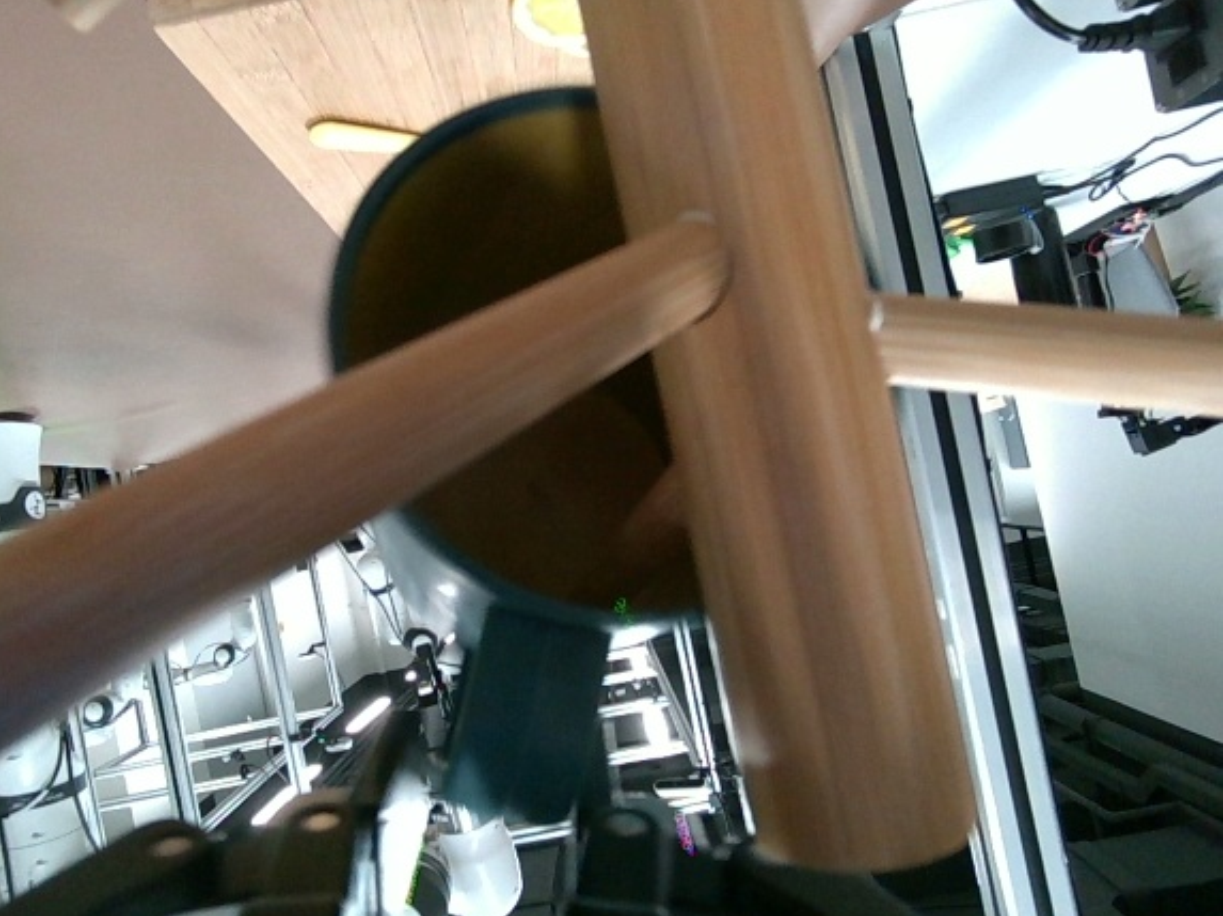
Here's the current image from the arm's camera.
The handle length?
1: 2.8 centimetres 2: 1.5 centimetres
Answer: 1: 2.8 centimetres
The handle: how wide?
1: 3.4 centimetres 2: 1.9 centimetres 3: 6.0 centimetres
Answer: 2: 1.9 centimetres
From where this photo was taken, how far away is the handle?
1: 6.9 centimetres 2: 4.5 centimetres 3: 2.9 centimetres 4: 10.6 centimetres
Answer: 4: 10.6 centimetres
